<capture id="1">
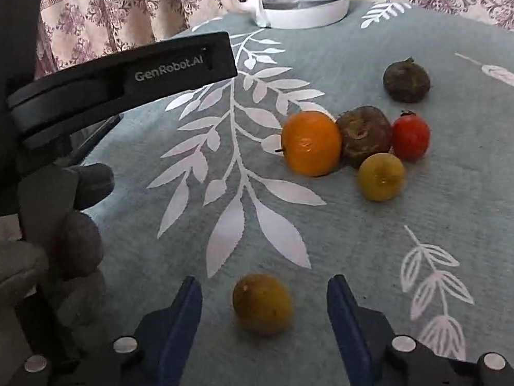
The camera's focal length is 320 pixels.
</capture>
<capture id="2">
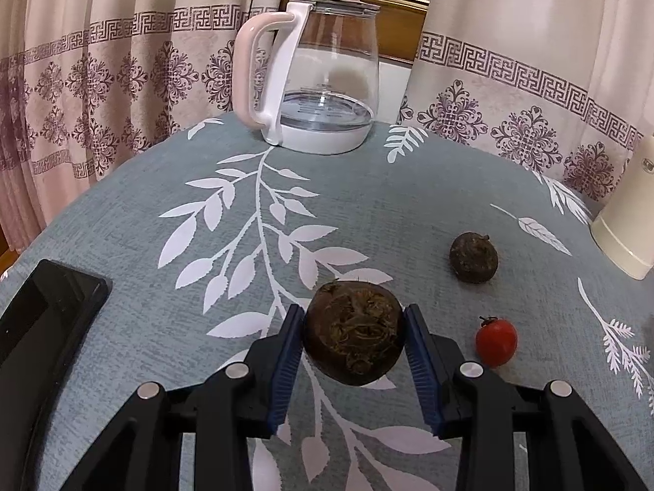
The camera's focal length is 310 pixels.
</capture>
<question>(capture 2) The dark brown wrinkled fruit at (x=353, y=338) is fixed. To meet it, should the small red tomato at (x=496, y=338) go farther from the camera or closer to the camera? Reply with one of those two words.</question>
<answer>closer</answer>
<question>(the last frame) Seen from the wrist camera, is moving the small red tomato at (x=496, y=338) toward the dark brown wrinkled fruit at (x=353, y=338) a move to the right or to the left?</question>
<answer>left</answer>
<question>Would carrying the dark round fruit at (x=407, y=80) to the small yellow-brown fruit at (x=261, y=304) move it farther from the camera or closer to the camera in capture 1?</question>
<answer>closer</answer>
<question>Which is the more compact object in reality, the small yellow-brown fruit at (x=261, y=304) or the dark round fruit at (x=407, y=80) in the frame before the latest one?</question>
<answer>small yellow-brown fruit</answer>
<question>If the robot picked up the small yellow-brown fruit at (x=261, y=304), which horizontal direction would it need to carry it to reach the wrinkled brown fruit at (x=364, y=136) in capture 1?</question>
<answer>right</answer>
